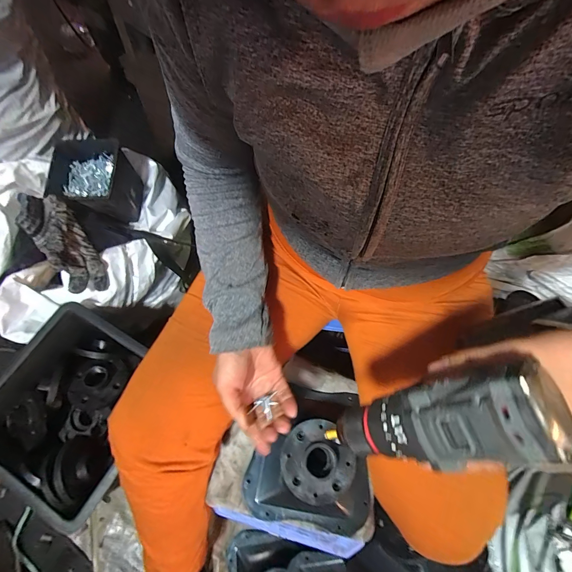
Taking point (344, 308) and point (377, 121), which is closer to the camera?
point (377, 121)

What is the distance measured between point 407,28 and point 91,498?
61.4cm

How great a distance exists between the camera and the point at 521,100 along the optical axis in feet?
0.560

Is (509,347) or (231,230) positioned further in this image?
(231,230)

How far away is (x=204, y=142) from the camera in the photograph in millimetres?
315

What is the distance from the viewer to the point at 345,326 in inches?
19.27

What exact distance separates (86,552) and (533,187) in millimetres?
908

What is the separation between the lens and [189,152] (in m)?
0.351

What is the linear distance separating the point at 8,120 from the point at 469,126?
91.2 centimetres

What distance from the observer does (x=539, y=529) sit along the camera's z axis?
0.433 metres

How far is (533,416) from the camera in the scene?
0.542 feet

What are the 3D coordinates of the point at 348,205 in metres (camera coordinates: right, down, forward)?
(0.046, -0.059, 0.227)

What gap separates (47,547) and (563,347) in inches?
36.38

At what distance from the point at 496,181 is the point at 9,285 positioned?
739 mm

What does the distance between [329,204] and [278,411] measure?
267 mm

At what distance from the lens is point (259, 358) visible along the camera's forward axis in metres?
0.380

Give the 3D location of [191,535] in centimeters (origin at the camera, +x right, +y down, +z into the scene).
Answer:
(-13.9, 36.6, 45.9)

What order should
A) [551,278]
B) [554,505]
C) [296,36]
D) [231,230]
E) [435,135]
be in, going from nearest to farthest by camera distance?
[296,36], [435,135], [231,230], [554,505], [551,278]

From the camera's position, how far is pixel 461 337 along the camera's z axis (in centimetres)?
37.3

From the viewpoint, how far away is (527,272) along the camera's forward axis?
747mm

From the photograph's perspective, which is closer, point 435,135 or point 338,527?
point 435,135

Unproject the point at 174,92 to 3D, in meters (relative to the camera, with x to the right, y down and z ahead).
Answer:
(-0.098, -0.170, 0.274)

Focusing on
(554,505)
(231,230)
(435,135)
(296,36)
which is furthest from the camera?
(554,505)
